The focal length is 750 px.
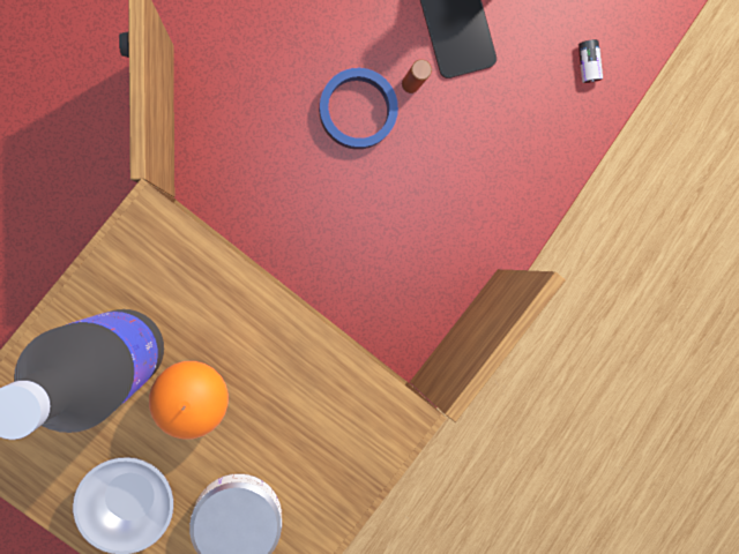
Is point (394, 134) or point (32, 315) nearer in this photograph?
point (32, 315)

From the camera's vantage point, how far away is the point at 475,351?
2.667ft

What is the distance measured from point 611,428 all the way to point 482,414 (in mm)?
321

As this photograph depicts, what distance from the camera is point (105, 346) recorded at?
0.53m

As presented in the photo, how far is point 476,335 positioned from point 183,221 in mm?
350

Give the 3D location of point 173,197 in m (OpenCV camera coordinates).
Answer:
(-0.238, -0.096, 0.906)

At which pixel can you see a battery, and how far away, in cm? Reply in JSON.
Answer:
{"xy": [590, 61], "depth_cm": 95.5}

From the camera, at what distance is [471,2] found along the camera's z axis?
37.46 inches

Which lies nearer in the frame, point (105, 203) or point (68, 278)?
point (68, 278)

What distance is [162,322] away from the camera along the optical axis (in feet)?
2.36

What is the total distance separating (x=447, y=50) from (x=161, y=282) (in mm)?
479

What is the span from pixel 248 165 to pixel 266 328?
0.28 metres

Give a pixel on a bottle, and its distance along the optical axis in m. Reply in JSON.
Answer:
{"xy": [80, 373], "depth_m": 0.492}

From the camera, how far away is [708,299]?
1.81m

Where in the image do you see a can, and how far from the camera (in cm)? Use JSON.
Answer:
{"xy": [236, 517], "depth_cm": 69.7}

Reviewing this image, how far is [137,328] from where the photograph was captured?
0.64m

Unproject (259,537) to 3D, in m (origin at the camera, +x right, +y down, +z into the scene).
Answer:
(-0.103, 0.244, 0.700)

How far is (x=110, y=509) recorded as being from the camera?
71.3 cm

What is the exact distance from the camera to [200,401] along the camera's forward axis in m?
0.66

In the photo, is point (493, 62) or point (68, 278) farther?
point (493, 62)
